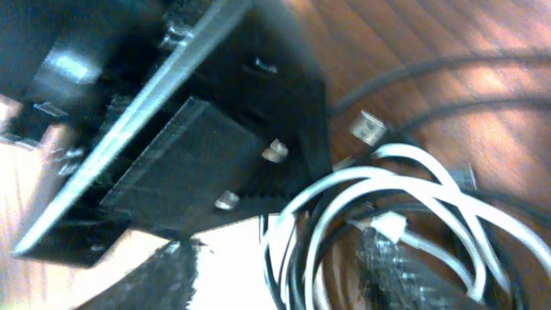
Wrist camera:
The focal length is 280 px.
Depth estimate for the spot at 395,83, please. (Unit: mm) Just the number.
151
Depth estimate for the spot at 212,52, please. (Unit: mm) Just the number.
47
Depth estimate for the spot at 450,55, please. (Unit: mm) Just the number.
146
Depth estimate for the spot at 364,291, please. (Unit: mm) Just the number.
76
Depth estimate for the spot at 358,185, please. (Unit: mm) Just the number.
130
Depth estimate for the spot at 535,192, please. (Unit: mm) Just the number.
120
